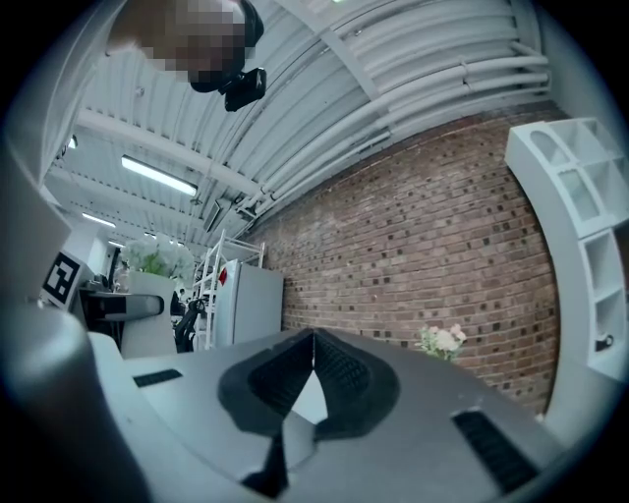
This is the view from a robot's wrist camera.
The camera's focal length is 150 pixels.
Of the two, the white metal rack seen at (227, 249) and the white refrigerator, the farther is the white metal rack.
